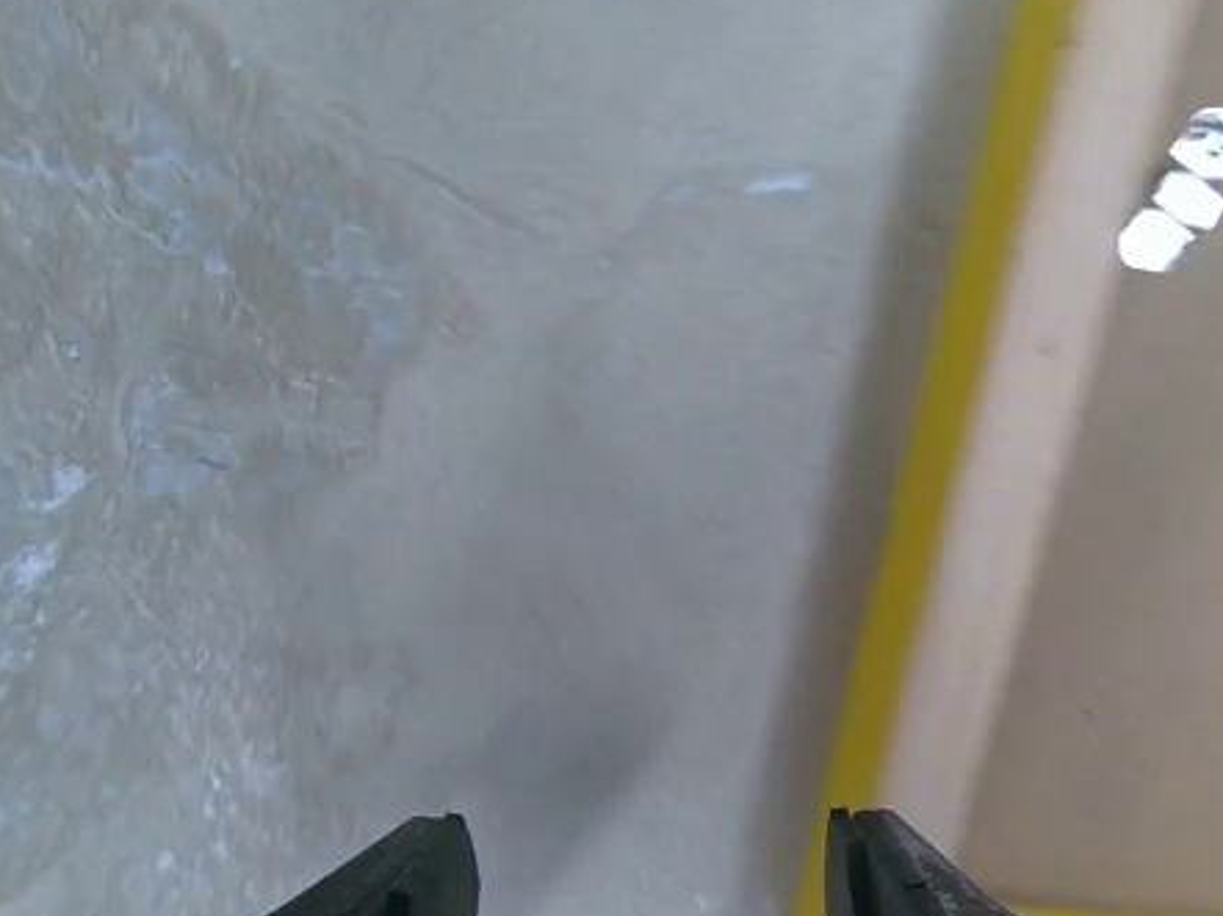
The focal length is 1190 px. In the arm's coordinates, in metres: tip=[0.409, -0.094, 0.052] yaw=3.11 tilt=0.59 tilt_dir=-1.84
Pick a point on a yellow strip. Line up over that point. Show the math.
Yellow strip: pixel (1005, 203)
Where the gripper would land: (630, 743)
Error right in the picture ~ 0.054 m
Error up in the picture ~ 0.078 m
Picture right, in the arm's axes = (cos(yaw), sin(yaw)) = (cos(3.11), sin(3.11)) = (-1.000, 0.032)
Picture up, in the arm's axes = (-sin(yaw), cos(yaw)) = (-0.032, -1.000)
Move = error right * picture right + error up * picture up = 0.054 * (-1.000, 0.032) + 0.078 * (-0.032, -1.000) = (-0.056, -0.076) m
Goal = tip + move = (0.409, -0.094) + (-0.056, -0.076) = (0.353, -0.170) m
Distance to move = sqrt((-0.056)**2 + (-0.076)**2) = 0.094 m
Lined up to begin with (within 0.02 m)? 0.094 >= 0.02, so no
